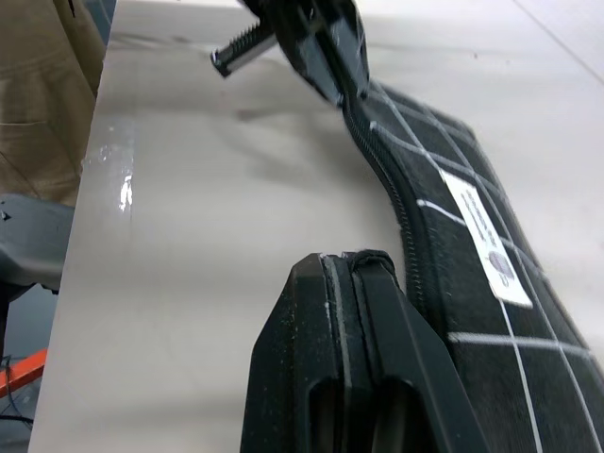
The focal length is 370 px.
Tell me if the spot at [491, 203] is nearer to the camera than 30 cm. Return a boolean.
true

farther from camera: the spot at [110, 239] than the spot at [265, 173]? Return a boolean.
false

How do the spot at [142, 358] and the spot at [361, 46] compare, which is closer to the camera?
spot at [142, 358]

